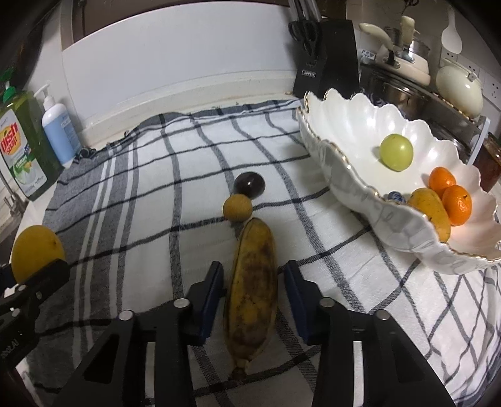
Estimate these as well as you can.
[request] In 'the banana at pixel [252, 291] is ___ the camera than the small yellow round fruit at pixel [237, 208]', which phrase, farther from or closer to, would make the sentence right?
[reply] Closer to.
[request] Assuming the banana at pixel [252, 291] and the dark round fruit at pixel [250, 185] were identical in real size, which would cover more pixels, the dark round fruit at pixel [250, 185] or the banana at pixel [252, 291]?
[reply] The banana.
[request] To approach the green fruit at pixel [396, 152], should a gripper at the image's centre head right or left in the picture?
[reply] Right.
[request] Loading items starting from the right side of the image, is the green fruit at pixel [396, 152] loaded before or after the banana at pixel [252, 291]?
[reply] Before.
